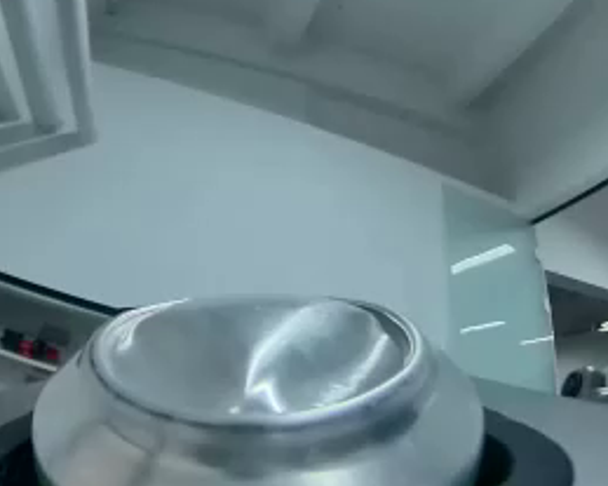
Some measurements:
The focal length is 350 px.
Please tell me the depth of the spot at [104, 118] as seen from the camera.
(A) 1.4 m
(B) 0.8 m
(A)
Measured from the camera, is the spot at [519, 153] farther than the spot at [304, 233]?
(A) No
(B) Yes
(B)
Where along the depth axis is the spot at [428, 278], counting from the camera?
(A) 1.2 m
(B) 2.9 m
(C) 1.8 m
(C)
